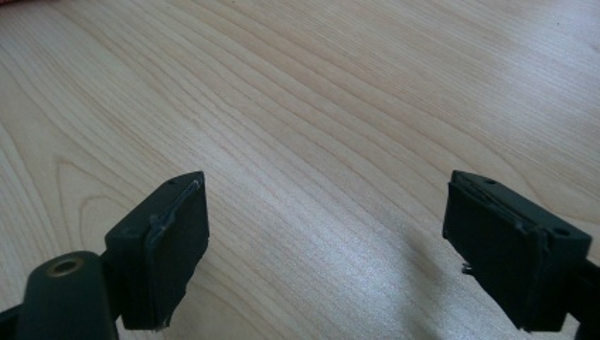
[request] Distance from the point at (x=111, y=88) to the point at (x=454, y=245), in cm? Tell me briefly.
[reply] It's about 18.1 centimeters.
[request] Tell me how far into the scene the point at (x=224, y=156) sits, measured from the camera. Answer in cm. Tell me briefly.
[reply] I'd say 14.1 centimeters.
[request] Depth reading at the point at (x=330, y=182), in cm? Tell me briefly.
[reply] The point at (x=330, y=182) sits about 13.2 centimeters away.
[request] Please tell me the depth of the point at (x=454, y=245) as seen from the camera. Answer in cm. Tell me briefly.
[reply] 8.9 centimeters, roughly.
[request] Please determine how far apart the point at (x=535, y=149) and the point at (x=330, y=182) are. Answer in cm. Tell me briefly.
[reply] Around 9.2 centimeters.
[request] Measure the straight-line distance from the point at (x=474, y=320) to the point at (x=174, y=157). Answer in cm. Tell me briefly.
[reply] They're about 13.5 centimeters apart.
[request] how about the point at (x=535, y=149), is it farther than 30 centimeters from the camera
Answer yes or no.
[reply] no
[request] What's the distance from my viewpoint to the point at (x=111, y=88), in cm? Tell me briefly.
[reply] Somewhere near 16.8 centimeters.
